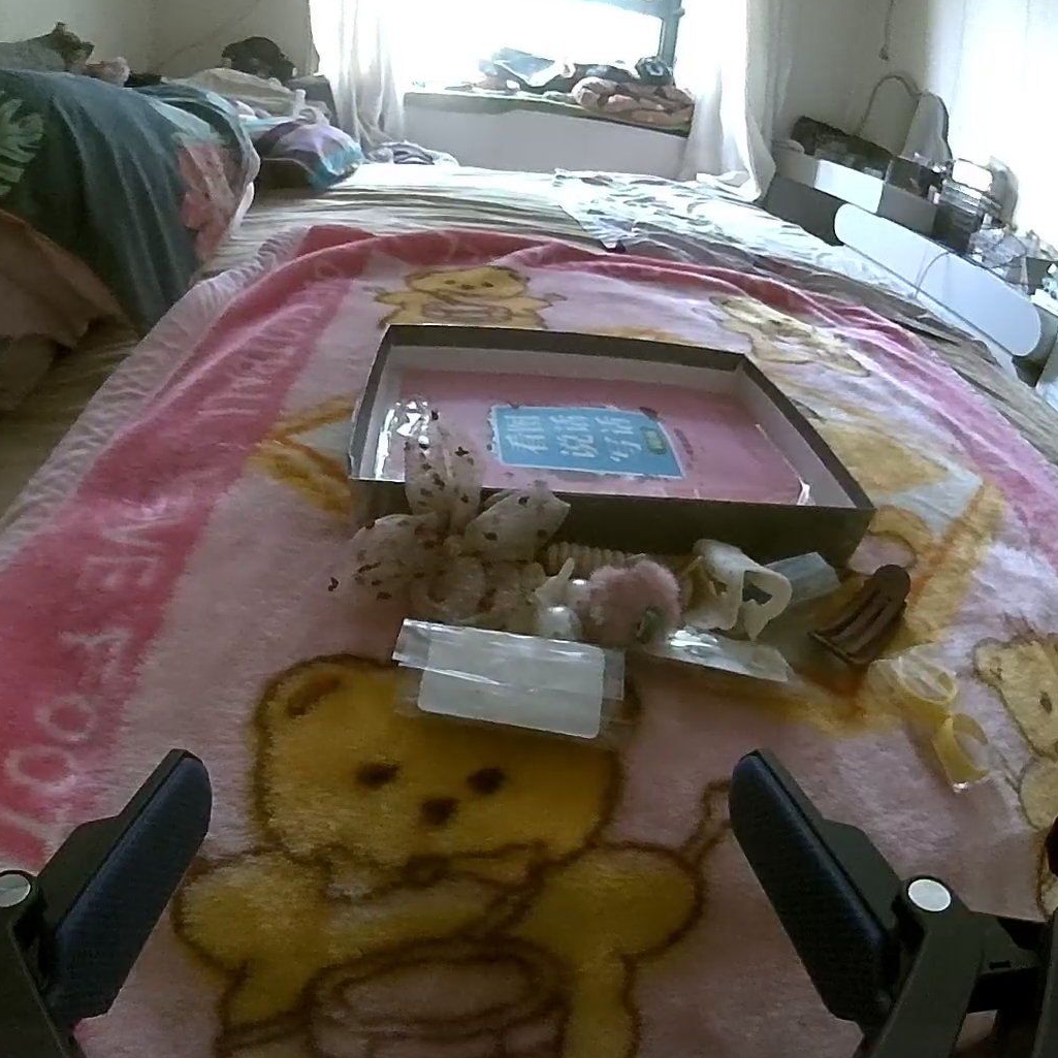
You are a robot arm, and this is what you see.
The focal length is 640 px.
### Reading the image from right to left, which do you come to first, the spotted fabric bow or the pink pom-pom?
A) the pink pom-pom
B) the spotted fabric bow
A)

### To shrink the gap between the spotted fabric bow and the pink pom-pom, which way in the picture should the spotted fabric bow be slid, left or right?
A) left
B) right
B)

